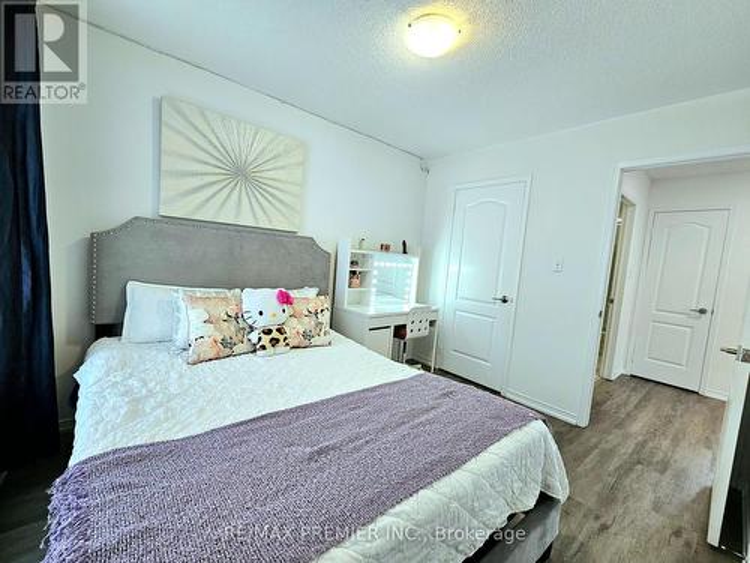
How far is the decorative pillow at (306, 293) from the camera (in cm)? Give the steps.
Edges: (289, 291), (319, 290)
Real size ≈ 22.3 cm
Apparent size = √((319 − 289)² + (291 − 290)²) = 30 px
Focal length ≈ 340 px
Depth = focal length × real size ÷ apparent size = 340 × 22.3 ÷ 30 = 252.7 cm
